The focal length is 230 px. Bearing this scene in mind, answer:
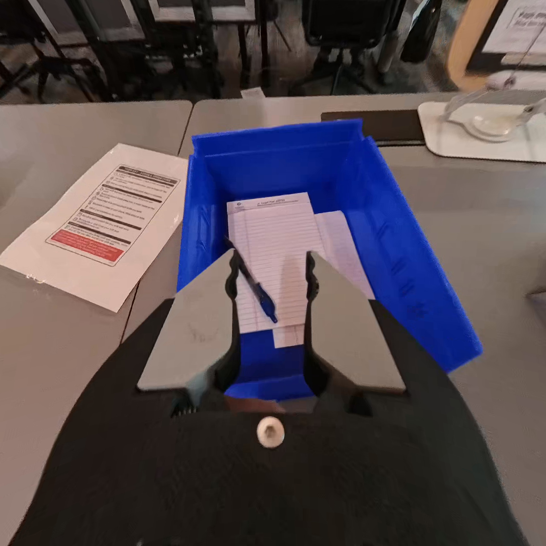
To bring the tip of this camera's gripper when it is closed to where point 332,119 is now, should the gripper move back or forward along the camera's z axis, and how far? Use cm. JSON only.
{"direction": "forward", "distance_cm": 30.7}

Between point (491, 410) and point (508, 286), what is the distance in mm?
153

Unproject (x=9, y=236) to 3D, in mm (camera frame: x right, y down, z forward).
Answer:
(-399, -55, 347)

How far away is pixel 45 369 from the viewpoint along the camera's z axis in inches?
10.16

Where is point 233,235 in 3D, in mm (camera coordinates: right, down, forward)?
(-56, -54, 326)

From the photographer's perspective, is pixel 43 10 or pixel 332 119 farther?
pixel 43 10

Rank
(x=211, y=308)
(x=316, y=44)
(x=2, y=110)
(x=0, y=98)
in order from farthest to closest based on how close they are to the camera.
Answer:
(x=0, y=98), (x=316, y=44), (x=2, y=110), (x=211, y=308)

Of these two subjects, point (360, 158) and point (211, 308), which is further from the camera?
point (360, 158)

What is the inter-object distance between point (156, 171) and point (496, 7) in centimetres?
48.1

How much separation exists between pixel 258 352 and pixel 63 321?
0.245m

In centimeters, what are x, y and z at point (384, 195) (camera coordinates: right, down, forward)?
(12.0, -8.3, 24.6)

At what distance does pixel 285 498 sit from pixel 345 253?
293mm

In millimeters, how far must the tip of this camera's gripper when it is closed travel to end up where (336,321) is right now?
81

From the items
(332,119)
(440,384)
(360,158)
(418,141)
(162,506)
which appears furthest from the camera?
(332,119)

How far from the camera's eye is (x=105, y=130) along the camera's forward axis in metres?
0.462

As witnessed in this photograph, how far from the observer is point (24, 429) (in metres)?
0.232

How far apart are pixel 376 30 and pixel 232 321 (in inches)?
82.81

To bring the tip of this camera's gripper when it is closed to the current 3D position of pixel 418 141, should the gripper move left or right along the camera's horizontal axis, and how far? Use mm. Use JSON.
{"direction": "right", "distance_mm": 269}

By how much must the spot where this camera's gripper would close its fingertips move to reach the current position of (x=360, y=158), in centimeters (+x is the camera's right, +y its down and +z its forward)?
(11.1, -12.9, 13.5)

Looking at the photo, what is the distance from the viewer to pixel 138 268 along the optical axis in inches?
12.31

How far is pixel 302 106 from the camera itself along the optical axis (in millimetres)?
484

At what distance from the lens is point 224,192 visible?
350mm

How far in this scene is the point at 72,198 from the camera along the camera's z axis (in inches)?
14.84

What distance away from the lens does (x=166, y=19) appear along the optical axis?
534mm

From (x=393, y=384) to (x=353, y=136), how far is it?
32.2 centimetres

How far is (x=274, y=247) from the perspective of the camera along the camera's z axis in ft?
1.031
